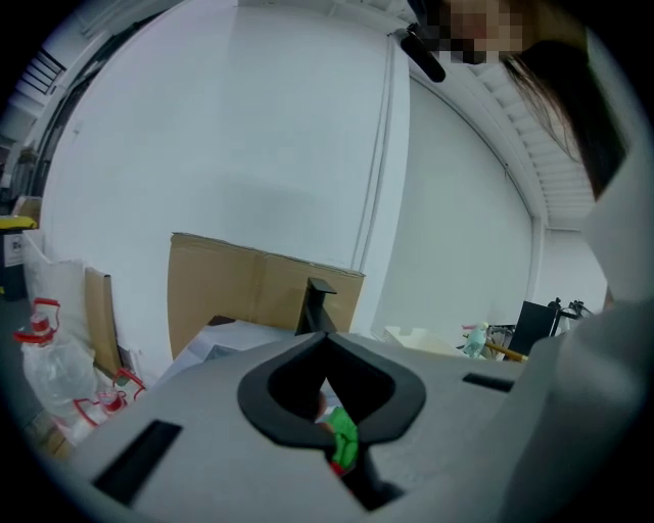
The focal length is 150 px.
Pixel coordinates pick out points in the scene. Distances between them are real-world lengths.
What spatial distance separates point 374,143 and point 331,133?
0.559 feet

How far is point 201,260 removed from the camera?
372 mm

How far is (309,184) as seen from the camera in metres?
0.451

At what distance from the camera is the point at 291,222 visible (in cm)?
44.7

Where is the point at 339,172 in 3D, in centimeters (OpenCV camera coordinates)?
(4.3, -28.7, 47.1)

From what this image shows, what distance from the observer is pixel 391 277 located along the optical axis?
2.530 ft

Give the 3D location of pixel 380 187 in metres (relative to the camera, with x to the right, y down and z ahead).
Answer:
(0.185, -0.243, 0.483)

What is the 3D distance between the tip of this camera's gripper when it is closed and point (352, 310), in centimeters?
39.0

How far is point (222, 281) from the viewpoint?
387mm

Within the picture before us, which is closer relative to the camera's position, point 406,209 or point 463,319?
point 406,209

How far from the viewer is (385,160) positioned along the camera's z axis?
47.7cm

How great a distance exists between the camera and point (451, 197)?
33.25 inches

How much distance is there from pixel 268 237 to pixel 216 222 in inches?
6.54

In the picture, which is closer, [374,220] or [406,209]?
[374,220]

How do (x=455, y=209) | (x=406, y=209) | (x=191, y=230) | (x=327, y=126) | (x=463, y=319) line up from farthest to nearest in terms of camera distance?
(x=463, y=319) → (x=455, y=209) → (x=406, y=209) → (x=327, y=126) → (x=191, y=230)

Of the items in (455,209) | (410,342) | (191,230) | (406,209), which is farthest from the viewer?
(455,209)

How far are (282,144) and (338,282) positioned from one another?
18.74 inches

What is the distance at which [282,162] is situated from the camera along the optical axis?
1.392ft

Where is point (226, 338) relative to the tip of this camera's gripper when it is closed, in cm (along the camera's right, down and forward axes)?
(-23.9, 13.2, 18.3)

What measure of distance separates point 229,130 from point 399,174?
60.8 centimetres

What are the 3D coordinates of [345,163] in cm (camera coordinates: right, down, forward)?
(6.5, -32.2, 47.4)

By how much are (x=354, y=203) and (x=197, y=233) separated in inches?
19.70

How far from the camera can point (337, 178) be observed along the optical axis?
18.56 inches

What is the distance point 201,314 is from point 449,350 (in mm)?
882

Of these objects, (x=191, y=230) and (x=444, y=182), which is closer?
(x=191, y=230)

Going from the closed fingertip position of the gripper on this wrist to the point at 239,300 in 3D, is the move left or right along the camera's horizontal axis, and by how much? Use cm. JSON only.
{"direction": "left", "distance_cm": 25.8}

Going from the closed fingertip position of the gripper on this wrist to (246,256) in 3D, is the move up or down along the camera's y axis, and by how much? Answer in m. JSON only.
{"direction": "up", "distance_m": 0.057}
